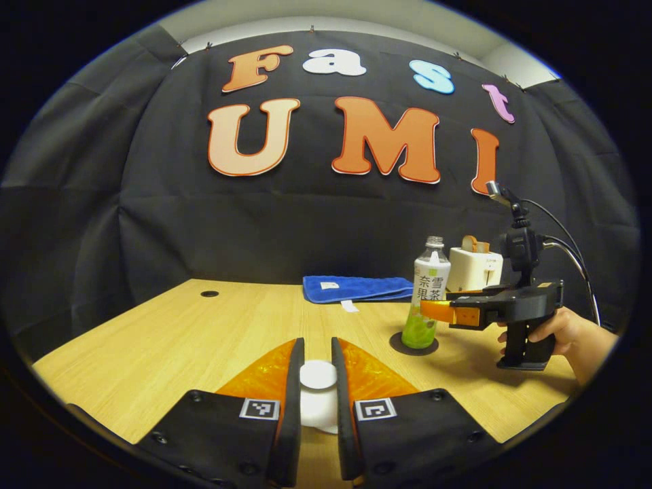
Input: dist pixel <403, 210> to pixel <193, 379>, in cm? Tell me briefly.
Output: As the crow flies, pixel <403, 210> to pixel <193, 379> is 71.1 cm.
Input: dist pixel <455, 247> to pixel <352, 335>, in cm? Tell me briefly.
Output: As the crow flies, pixel <455, 247> to pixel <352, 335> is 51.9 cm.
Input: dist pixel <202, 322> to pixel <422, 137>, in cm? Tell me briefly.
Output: As the crow flies, pixel <202, 322> to pixel <422, 137> is 86.4 cm.
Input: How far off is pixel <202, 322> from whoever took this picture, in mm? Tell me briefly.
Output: Looking through the camera, pixel <202, 322> is about 392 mm away.
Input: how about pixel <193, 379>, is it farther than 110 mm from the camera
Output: yes
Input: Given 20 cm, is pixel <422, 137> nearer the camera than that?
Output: no
